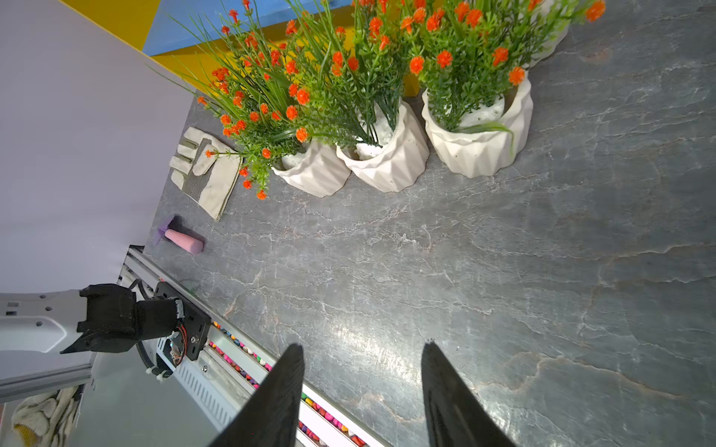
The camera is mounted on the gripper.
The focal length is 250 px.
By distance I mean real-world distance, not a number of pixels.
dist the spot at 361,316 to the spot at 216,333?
Around 28.0 cm.
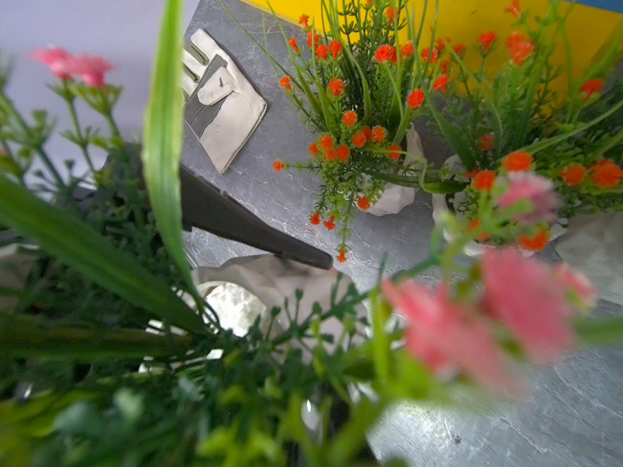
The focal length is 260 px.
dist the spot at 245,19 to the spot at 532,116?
Around 46.0 cm.
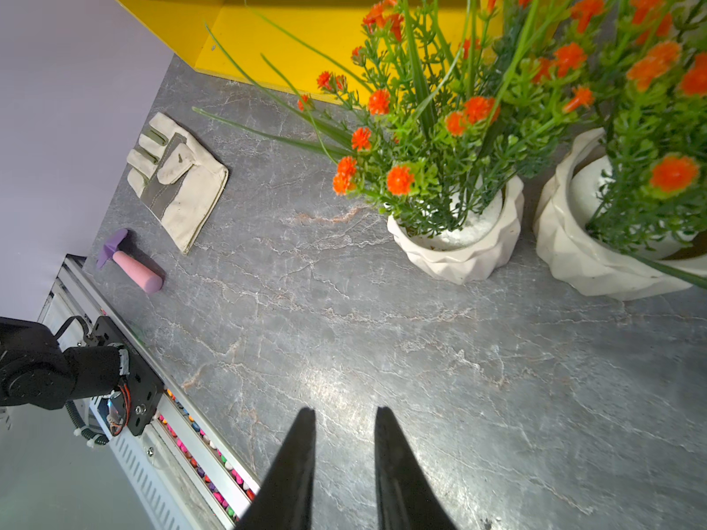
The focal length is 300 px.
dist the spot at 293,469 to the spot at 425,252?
Around 14.5 cm.
